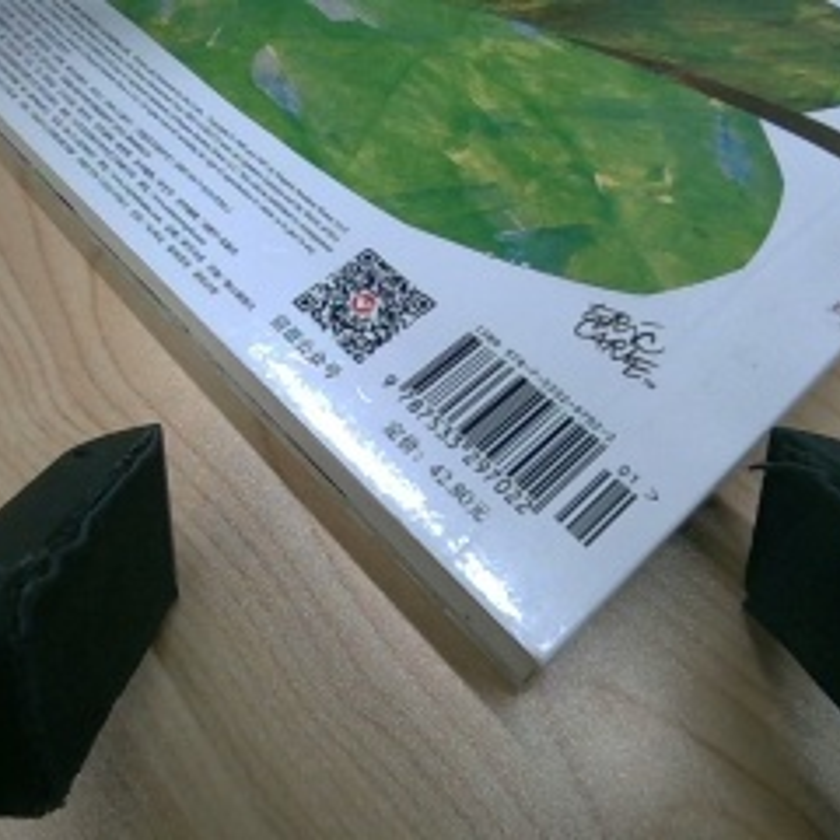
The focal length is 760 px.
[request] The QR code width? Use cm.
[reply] Just about 1.3 centimeters.
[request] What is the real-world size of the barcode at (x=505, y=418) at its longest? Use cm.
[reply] It measures roughly 2.3 centimeters.
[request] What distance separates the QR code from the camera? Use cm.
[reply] I'd estimate 10.6 centimeters.
